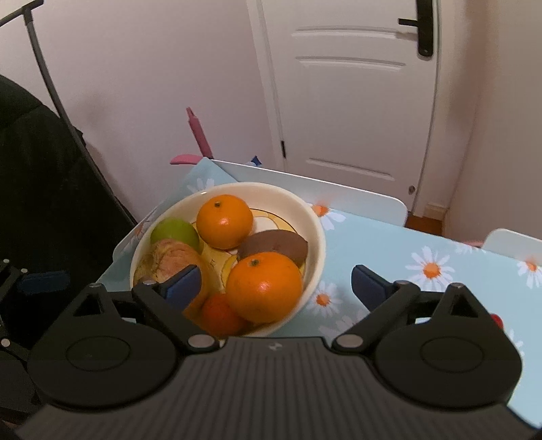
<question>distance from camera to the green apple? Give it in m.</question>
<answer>approx. 0.247 metres</answer>
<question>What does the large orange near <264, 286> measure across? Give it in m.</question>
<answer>approx. 0.054 metres</answer>
